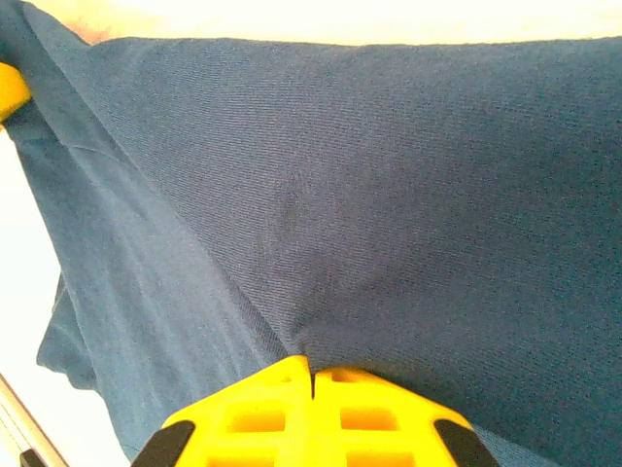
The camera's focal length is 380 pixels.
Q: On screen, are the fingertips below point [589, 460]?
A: No.
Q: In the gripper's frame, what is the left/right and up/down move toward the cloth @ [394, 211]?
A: Move 0.019 m to the right and 0.037 m up.
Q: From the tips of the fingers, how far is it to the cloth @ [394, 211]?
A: The cloth @ [394, 211] is 0.045 m away.
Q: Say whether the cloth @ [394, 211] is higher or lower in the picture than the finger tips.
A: In the picture, the cloth @ [394, 211] appears higher than the finger tips.
